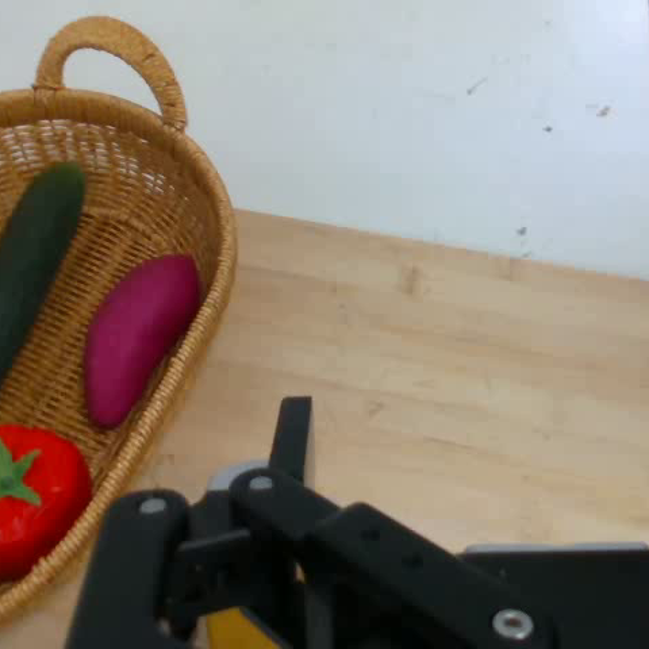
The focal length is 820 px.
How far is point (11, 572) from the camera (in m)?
0.413
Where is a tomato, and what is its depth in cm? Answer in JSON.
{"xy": [11, 494], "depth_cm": 40.7}
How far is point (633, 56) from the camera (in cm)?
66.6
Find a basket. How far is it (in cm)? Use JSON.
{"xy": [156, 202], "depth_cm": 56.4}
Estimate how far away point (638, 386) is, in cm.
50.2
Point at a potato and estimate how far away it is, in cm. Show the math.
Pixel: (149, 310)
Edges: (87, 402), (184, 255)
Span in pixels = √((184 - 87)² + (402 - 255)²) = 176 px
Actual span ≈ 10.9 cm
Distance from the camera = focal length × actual span / span in pixels = 820 × 10.9 / 176 = 50.8 cm
